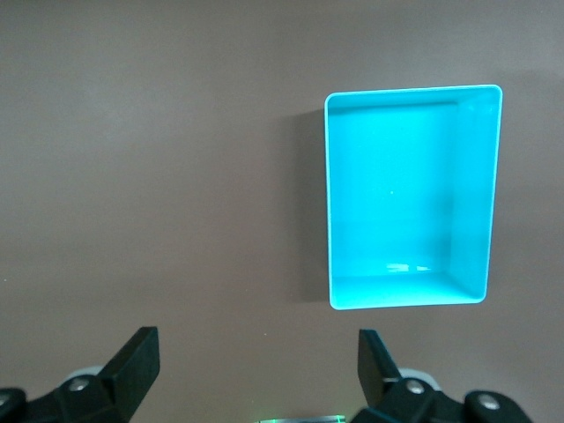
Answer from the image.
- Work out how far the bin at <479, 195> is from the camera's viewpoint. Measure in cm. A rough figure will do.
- 52 centimetres
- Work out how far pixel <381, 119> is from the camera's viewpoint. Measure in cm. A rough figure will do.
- 57 centimetres
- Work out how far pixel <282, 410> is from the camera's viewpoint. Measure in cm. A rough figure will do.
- 68 centimetres
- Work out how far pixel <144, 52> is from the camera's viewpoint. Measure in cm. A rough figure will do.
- 55 centimetres
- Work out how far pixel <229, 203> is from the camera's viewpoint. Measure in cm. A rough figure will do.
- 60 centimetres
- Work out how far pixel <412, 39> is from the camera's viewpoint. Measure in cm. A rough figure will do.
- 54 centimetres
